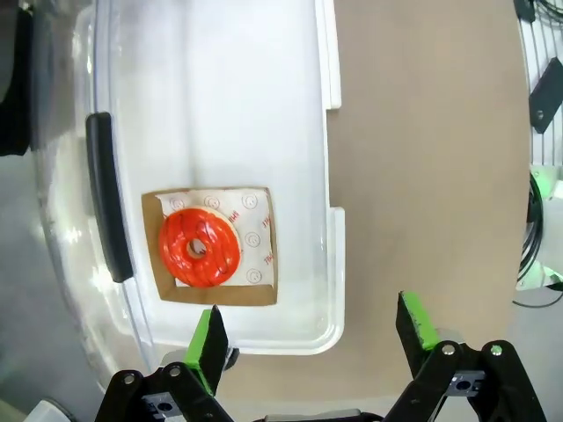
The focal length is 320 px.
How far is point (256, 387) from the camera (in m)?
0.42
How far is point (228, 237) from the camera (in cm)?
32.8
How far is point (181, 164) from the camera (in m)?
0.34
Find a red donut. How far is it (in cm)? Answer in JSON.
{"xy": [206, 268], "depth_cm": 33.1}
